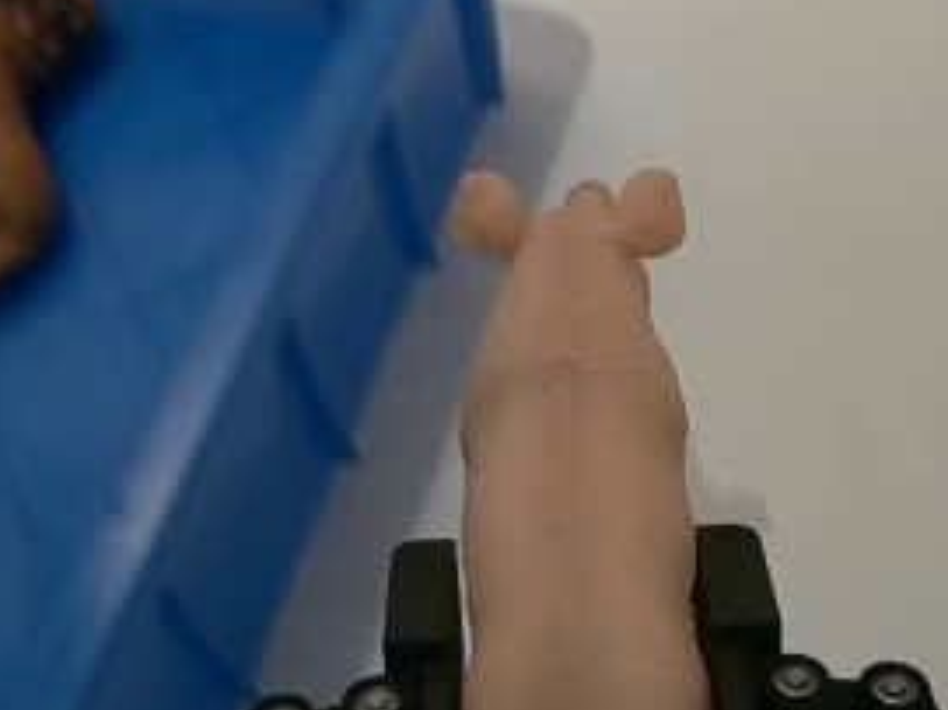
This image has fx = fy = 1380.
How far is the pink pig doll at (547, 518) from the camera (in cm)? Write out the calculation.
Actual size ≈ 2.7 cm
Endpoints: (463, 520), (694, 515)
Apparent size = √((694 − 463)² + (520 − 515)²) = 231 px
Distance = focal length × actual size / apparent size = 1380 × 2.7 / 231 = 16.1 cm
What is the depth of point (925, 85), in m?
0.307
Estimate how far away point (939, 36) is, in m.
0.316
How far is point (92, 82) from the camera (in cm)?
32.4
